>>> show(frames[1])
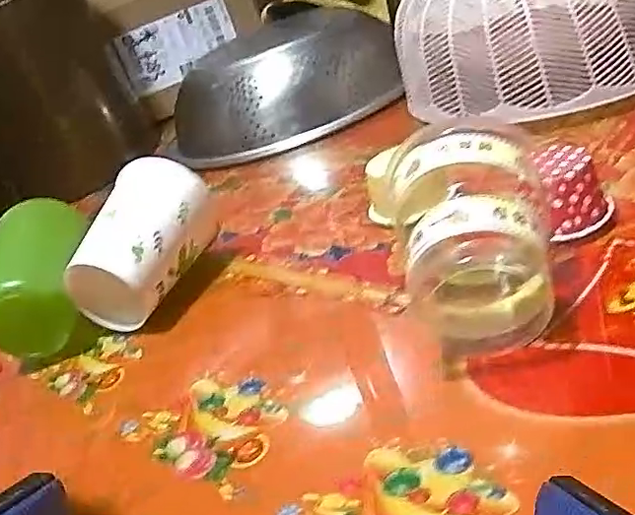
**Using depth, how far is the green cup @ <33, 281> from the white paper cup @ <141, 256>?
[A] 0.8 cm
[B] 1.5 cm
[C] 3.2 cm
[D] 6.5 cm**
D

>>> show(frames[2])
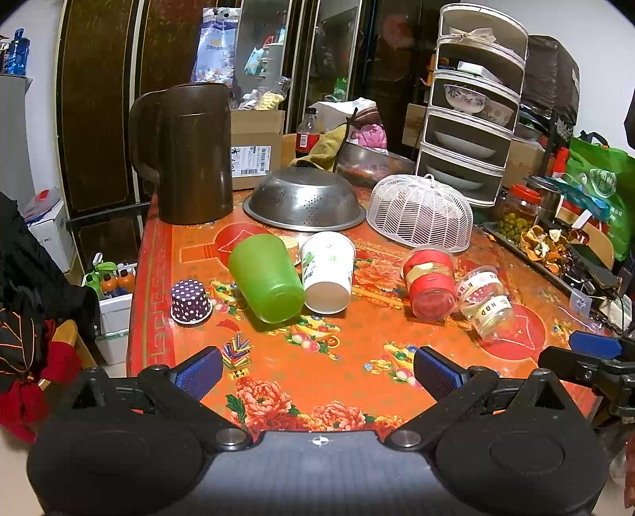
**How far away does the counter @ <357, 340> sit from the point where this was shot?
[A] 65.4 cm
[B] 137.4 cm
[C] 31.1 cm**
C

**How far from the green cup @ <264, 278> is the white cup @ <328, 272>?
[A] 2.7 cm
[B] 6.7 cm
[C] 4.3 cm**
B

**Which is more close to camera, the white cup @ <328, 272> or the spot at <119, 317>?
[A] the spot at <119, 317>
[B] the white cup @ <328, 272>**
B

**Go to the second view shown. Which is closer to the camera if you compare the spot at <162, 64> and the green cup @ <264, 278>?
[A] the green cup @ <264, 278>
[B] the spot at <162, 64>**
A

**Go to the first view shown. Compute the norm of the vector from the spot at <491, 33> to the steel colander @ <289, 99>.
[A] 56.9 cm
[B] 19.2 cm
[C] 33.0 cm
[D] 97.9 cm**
B

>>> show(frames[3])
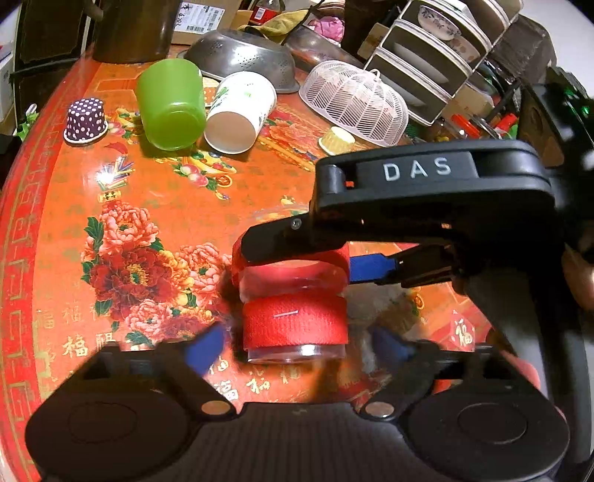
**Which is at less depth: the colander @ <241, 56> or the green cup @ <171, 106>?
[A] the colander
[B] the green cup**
B

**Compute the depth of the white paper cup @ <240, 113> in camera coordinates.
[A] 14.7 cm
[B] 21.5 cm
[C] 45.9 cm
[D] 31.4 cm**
B

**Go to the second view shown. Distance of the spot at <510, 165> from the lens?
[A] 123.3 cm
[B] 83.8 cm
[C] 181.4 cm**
B

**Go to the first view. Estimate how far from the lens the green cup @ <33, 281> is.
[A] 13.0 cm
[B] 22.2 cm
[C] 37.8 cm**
C

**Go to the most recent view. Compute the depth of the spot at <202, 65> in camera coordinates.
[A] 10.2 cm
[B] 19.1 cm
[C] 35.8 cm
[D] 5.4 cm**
C

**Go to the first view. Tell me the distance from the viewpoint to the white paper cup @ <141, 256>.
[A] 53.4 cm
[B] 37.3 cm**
B

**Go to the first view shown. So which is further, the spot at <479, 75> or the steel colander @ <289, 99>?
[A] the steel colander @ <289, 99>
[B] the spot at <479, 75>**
A

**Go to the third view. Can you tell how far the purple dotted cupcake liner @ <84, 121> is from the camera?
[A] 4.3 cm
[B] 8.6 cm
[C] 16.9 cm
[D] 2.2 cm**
C

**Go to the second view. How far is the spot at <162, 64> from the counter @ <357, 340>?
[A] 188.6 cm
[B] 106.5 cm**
B

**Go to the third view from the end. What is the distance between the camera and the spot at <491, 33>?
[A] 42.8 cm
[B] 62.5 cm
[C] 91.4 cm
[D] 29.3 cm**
A

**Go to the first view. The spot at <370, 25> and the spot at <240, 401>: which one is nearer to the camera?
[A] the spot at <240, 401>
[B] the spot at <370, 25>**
A

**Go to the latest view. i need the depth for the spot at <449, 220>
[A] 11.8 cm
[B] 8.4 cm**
B

